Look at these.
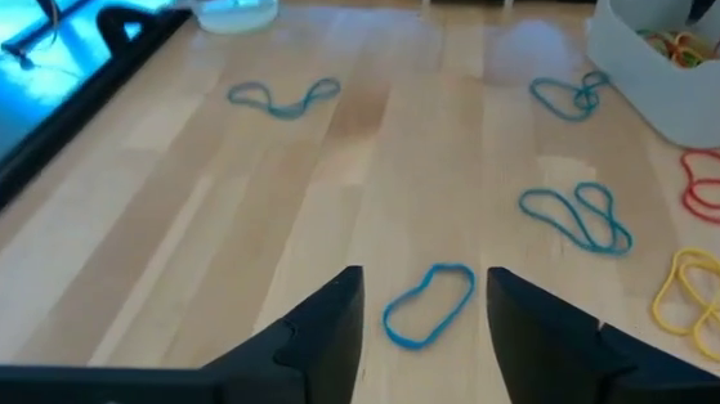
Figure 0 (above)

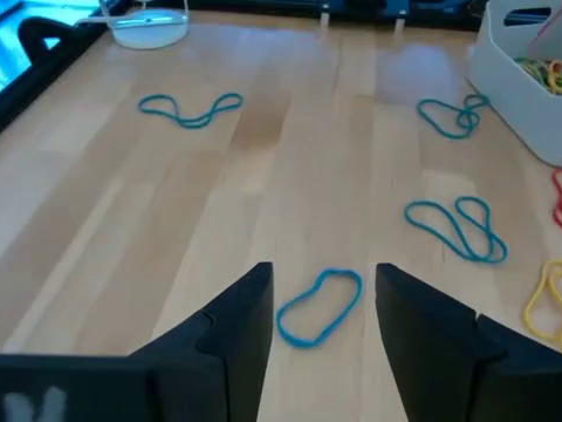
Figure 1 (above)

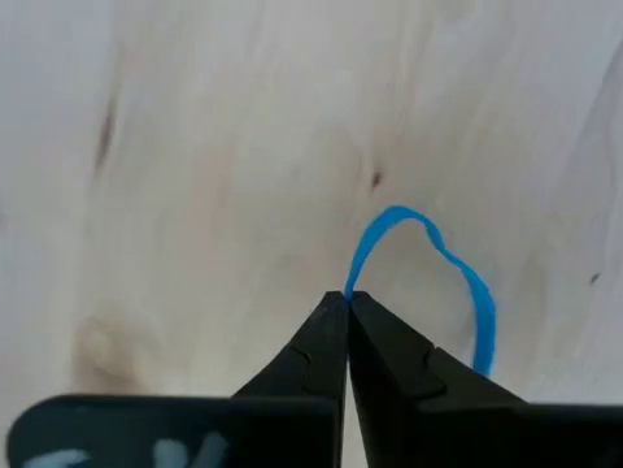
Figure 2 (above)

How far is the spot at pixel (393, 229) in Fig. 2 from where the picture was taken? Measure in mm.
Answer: 126
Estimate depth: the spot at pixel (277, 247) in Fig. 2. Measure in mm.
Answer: 132
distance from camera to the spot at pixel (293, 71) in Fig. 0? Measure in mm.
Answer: 464
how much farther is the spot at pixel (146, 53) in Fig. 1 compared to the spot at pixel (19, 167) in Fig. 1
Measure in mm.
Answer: 144
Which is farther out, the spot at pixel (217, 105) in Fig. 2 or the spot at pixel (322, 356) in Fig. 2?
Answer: spot at pixel (217, 105) in Fig. 2
